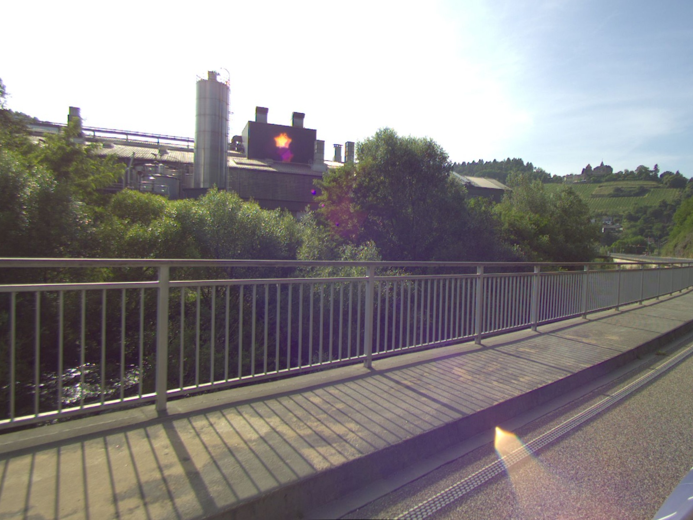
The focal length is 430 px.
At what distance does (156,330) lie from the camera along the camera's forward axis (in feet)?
68.7

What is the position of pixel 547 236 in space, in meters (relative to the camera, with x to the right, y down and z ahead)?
(26.82, -3.04, 56.24)

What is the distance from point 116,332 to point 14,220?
7.37 metres

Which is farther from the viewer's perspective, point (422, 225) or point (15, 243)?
point (422, 225)

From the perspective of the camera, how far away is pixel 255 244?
23.5 m

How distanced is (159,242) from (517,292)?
1637 centimetres

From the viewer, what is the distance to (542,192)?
65.7 metres

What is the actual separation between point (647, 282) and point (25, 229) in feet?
71.1

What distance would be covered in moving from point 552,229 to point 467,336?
4297 cm

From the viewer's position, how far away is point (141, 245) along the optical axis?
19957mm

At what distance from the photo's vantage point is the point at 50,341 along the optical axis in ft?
68.7

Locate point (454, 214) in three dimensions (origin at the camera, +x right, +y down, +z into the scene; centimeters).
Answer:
(862, -348, 3377)

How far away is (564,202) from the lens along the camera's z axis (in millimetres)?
65276

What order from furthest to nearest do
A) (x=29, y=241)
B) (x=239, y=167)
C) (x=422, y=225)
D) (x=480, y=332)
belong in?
(x=239, y=167), (x=422, y=225), (x=480, y=332), (x=29, y=241)

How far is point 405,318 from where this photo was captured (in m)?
24.4

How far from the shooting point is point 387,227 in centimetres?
3834

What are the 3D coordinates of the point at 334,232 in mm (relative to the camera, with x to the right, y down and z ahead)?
(-902, -2111, 33819)

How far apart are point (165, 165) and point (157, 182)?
6.29 metres

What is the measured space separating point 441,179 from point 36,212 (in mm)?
26566

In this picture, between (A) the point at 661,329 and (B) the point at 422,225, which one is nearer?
(A) the point at 661,329

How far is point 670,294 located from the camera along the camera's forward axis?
14.9m

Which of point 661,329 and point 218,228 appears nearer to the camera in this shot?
point 661,329

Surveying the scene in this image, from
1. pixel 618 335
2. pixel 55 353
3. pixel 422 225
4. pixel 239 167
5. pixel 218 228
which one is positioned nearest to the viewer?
pixel 618 335
